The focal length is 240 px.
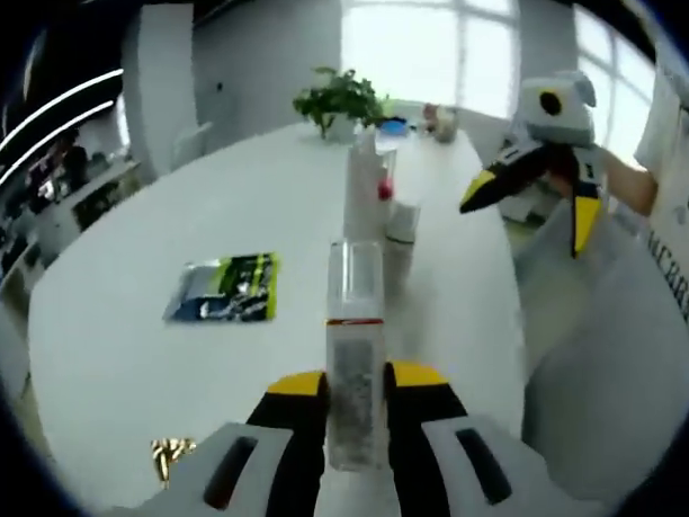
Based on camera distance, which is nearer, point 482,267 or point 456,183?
point 482,267

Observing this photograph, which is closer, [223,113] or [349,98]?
[349,98]

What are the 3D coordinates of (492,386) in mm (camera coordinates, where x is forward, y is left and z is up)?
(180, -146, -130)

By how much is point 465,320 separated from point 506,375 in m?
0.08

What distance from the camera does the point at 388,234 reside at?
228 millimetres

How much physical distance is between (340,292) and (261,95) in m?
3.08

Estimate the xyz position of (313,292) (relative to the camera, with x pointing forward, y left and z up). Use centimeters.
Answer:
(28.9, 3.8, -4.1)

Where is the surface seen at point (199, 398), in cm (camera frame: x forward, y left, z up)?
(17.4, 14.4, -13.7)

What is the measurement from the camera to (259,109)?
2.39 metres

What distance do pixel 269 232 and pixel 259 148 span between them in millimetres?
735

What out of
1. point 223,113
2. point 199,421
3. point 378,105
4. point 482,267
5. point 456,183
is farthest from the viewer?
point 223,113

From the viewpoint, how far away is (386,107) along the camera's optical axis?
4.550 ft

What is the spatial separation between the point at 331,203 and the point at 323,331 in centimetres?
29.5

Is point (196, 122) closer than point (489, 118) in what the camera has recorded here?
No

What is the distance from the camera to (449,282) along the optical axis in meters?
0.30

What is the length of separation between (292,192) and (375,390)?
49.5cm

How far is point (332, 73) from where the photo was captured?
32.14 inches

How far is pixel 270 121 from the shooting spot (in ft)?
8.07

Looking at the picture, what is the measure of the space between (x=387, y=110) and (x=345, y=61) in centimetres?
112.8

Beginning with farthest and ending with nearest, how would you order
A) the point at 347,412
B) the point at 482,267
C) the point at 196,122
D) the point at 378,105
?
the point at 196,122
the point at 378,105
the point at 482,267
the point at 347,412

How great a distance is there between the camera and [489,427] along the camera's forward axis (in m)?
0.05

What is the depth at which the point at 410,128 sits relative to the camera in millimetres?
1239

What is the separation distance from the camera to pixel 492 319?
0.24m
